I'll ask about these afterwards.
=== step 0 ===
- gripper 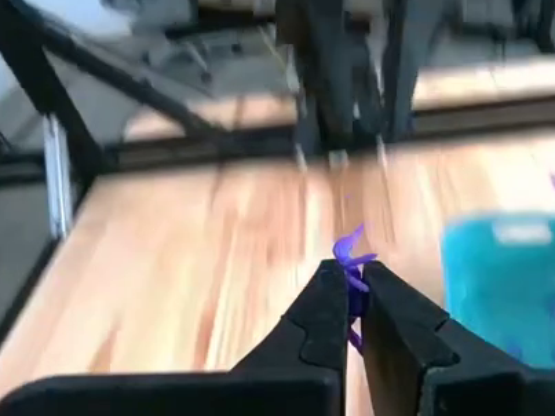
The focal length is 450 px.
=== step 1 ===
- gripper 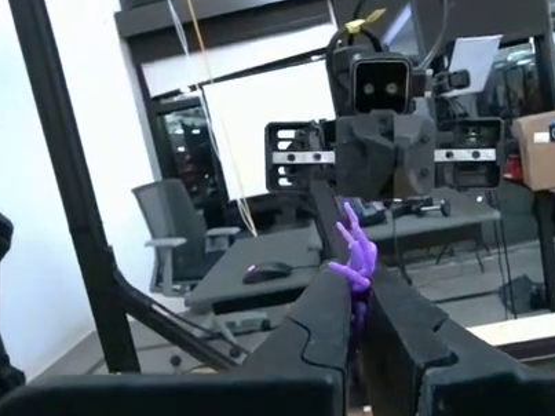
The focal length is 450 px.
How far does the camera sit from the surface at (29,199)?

Maybe 276.9 centimeters.

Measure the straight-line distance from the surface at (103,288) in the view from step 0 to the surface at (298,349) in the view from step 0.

That's roughly 49.3 centimeters.

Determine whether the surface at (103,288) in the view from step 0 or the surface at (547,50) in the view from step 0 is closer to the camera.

The surface at (103,288) in the view from step 0 sits closer.

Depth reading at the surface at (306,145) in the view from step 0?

I'd estimate 59.1 centimeters.

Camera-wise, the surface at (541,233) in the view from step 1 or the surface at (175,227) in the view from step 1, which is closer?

Going with the surface at (541,233) in the view from step 1.

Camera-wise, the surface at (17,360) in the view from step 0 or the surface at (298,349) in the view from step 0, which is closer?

That would be the surface at (298,349) in the view from step 0.

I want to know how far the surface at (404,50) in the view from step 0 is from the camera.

Estimated at 20.8 centimeters.

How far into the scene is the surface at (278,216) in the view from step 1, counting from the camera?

That's 342.0 centimeters.

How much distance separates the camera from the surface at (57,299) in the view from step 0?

The camera is 51.3 centimeters from the surface at (57,299) in the view from step 0.

